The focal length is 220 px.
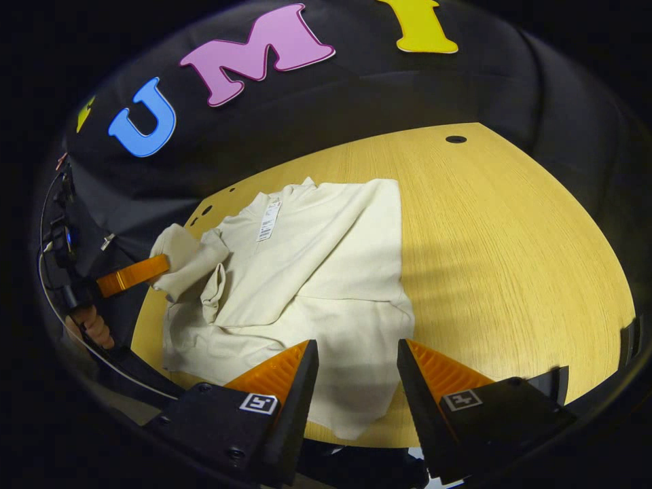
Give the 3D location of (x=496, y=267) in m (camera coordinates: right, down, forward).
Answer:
(0.196, 0.029, 0.194)

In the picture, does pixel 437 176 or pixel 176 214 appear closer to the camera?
pixel 437 176

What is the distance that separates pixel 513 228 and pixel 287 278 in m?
0.33

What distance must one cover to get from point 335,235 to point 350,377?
215 millimetres

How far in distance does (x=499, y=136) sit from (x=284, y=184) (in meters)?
0.63

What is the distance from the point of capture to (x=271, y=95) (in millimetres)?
447

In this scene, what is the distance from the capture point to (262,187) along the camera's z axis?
0.63 metres

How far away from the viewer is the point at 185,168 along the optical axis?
63.1 centimetres

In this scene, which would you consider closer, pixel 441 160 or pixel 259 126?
pixel 441 160

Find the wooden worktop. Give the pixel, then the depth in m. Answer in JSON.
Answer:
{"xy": [511, 258], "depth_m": 0.190}

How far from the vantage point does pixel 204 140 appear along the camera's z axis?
0.54 m

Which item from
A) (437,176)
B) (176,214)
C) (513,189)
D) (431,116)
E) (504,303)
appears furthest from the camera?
(176,214)

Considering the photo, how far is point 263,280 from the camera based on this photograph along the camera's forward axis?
329mm

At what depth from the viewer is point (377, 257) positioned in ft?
0.89

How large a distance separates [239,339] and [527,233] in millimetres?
434

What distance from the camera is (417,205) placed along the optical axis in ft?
1.05

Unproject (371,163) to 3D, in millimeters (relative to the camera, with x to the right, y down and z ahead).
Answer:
(104, -222, 481)

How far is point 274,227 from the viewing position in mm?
435
